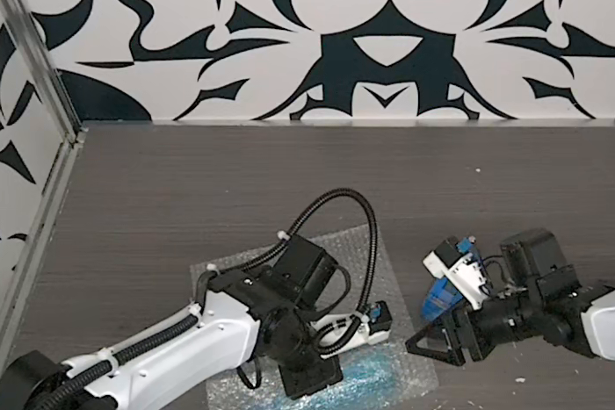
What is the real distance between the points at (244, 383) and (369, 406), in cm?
20.7
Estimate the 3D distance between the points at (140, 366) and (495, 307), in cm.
44.5
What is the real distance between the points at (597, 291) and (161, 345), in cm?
44.1
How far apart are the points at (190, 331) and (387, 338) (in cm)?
31.2
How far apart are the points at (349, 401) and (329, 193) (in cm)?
29.2
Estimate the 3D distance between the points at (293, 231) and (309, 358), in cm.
15.1
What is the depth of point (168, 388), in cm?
52.5
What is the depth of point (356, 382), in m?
0.864
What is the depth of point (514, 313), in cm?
79.0
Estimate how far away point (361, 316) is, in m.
0.756
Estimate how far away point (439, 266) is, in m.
0.826
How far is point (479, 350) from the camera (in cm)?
78.0
